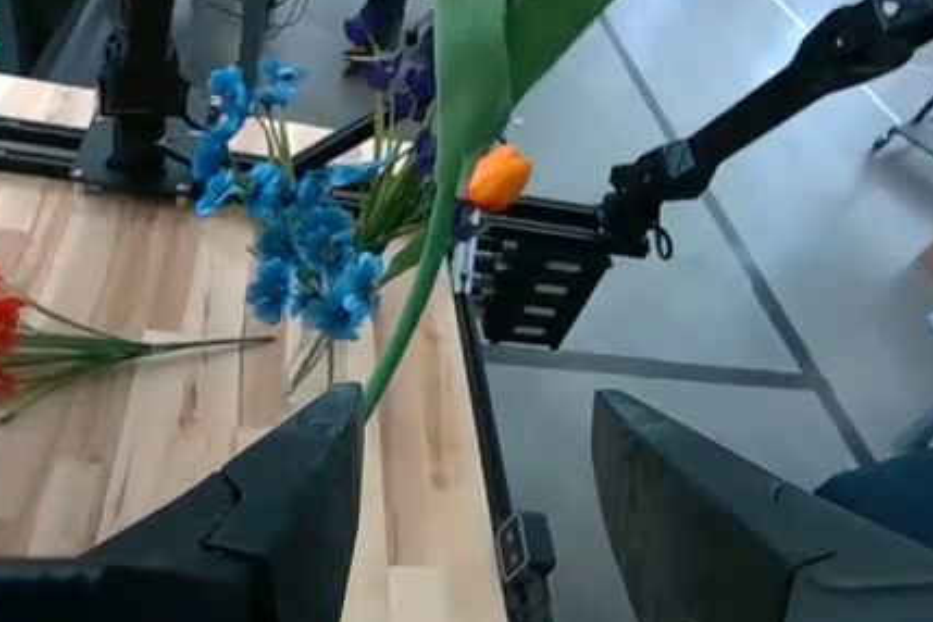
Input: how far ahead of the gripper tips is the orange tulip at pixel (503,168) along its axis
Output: About 34 cm.
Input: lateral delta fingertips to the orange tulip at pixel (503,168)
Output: 4 cm to the right.
